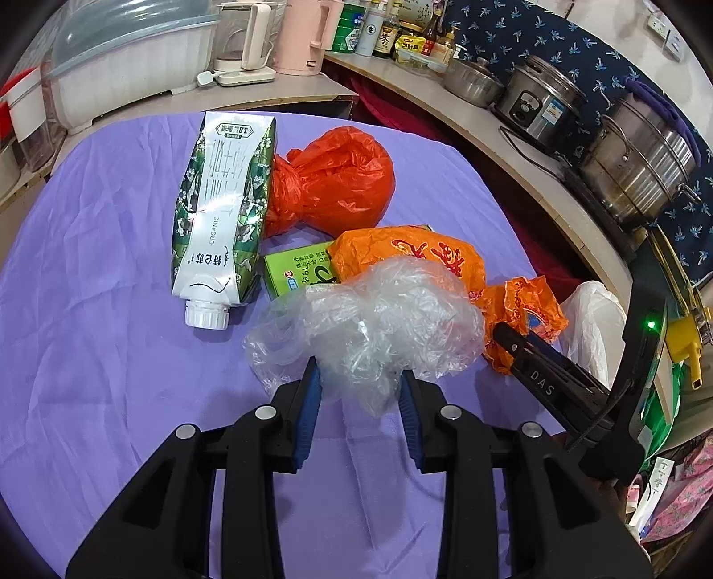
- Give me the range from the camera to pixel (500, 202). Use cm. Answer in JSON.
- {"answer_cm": 53.2}
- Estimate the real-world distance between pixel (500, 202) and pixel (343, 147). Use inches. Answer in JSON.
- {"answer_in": 19.4}
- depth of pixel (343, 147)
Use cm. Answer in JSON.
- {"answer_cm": 17.7}
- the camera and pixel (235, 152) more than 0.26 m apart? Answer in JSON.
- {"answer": false}
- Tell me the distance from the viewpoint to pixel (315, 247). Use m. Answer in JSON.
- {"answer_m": 0.188}
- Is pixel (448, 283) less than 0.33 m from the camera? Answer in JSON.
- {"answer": true}
